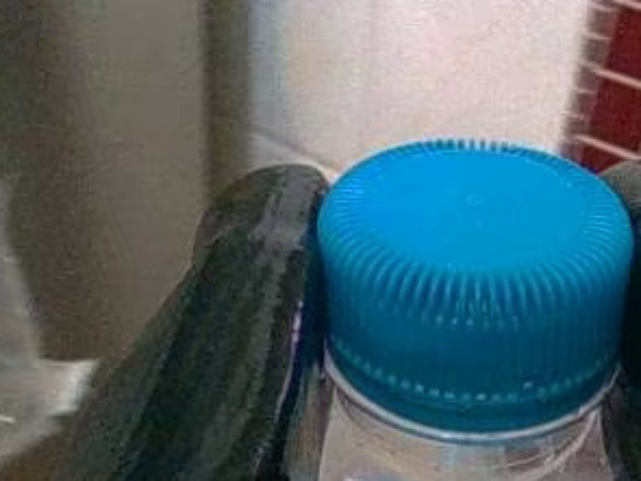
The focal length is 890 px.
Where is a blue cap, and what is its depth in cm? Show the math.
Position in the image: (476, 257)
Opposite edges: (327, 287), (624, 287)
Apparent size = 624 - 327 = 297 px
Physical size ≈ 2.6 cm
Depth = focal length × physical size / apparent size = 890 × 2.6 / 297 = 7.8 cm
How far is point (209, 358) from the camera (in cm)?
6.4
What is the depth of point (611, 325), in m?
0.078
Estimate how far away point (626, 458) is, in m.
0.082
